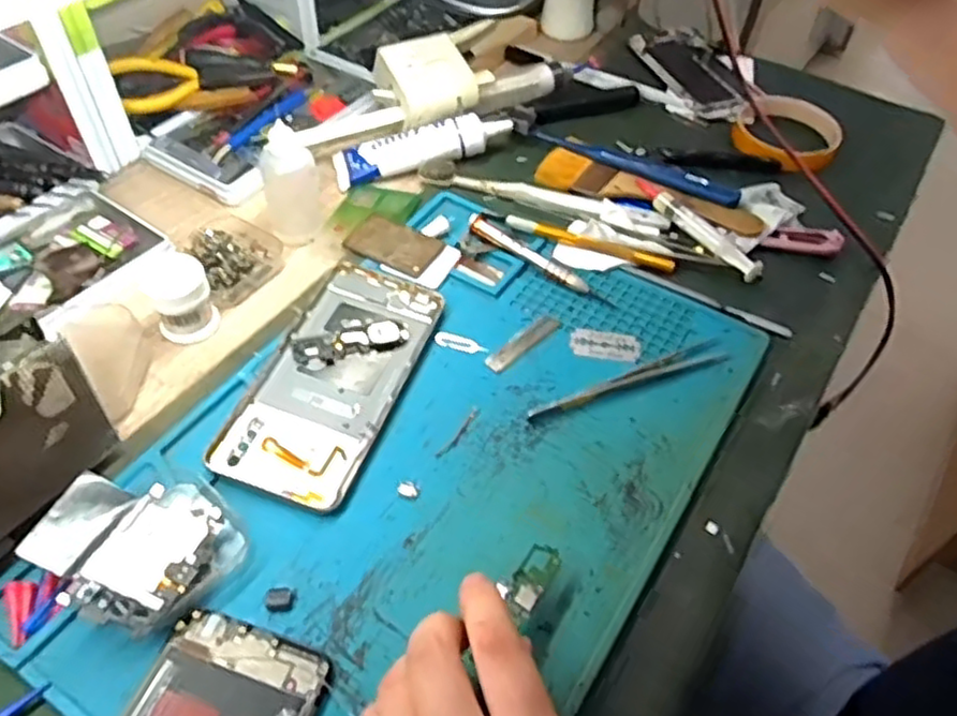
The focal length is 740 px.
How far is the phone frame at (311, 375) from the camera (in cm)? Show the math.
Opposite edges: (387, 274), (268, 494)
Physical size across the line of sight ~ 14.4 cm
Size in the image = sqrt((387 - 268)**2 + (494 - 274)**2) = 250 px
Distance from the camera = focal length * physical size / size in the image = 740 * 14.4 / 250 = 42.6 cm
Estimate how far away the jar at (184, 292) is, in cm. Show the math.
Opposite edges: (161, 254), (202, 341)
Physical size across the line of sight ~ 5.8 cm
Size in the image = sqrt((202 - 161)**2 + (341 - 254)**2) = 96 px
Distance from the camera = focal length * physical size / size in the image = 740 * 5.8 / 96 = 44.7 cm
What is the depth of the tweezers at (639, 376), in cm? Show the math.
Opposite edges: (527, 416), (724, 353)
Physical size across the line of sight ~ 12.2 cm
Size in the image = sqrt((724 - 527)**2 + (416 - 353)**2) = 207 px
Distance from the camera = focal length * physical size / size in the image = 740 * 12.2 / 207 = 43.6 cm
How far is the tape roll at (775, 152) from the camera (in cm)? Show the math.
Opposite edges: (730, 134), (843, 134)
Physical size across the line of sight ~ 9.2 cm
Size in the image = 843 - 730 = 113 px
Distance from the camera = focal length * physical size / size in the image = 740 * 9.2 / 113 = 60.2 cm
